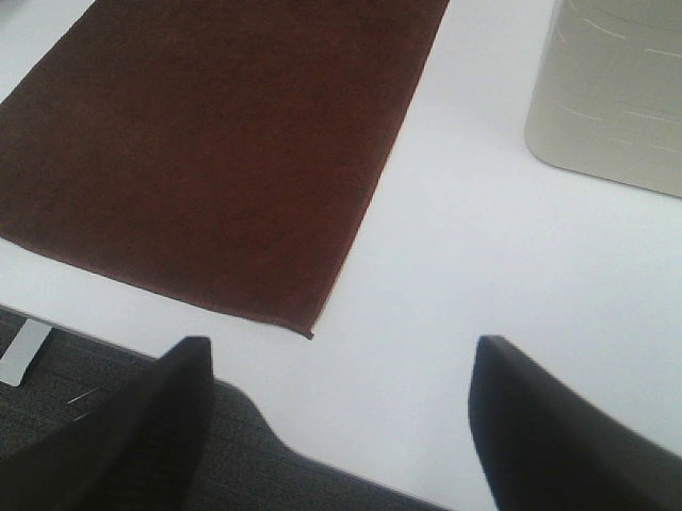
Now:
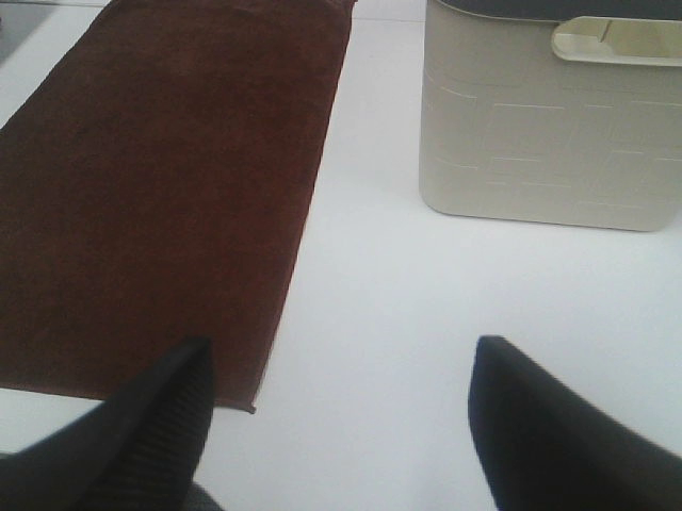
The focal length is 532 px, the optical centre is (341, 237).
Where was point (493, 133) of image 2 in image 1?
[633, 83]
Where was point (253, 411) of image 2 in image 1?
[310, 337]
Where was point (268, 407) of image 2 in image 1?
[325, 336]
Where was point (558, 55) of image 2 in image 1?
out of view
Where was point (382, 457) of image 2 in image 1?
[433, 409]
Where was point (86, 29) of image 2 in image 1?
out of view
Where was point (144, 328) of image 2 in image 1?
[215, 234]
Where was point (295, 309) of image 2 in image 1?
[367, 241]
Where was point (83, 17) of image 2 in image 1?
out of view
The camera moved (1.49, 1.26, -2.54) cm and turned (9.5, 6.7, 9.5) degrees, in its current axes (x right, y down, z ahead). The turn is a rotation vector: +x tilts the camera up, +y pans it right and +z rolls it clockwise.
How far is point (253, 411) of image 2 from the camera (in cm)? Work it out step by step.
In image 1: (310, 337)
Lens distortion: small
With the camera's turn undone = (310, 337) rotated by (-9.5, -6.7, -9.5) degrees = (270, 443)
Parallax in y = 443 − 411 = 32 px
Pixels from centre = 443 − 237 = 206 px
Depth = (focal length × move down − pixels from centre × move ahead) / parallax = (532 × 1.26 − 206 × (-2.54)) / 32 = (670.32 − (-523.24)) / 32 = 1193.56 / 32 = 37.3 cm
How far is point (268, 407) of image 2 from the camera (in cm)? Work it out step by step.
In image 1: (325, 336)
Lens distortion: small
With the camera's turn undone = (325, 336) rotated by (-9.5, -6.7, -9.5) degrees = (285, 439)
Parallax in y = 439 − 407 = 32 px
Pixels from centre = 439 − 237 = 202 px
Depth = (focal length × move down − pixels from centre × move ahead) / parallax = (532 × 1.26 − 202 × (-2.54)) / 32 = (670.32 − (-513.08)) / 32 = 1183.4 / 32 = 37.0 cm
